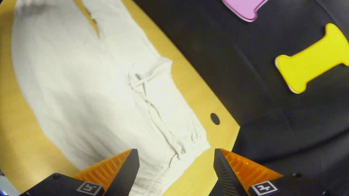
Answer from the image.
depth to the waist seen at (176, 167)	313 millimetres
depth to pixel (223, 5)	428 millimetres
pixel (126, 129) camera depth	295 millimetres
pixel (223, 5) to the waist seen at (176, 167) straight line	594 millimetres
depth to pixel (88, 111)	257 millimetres
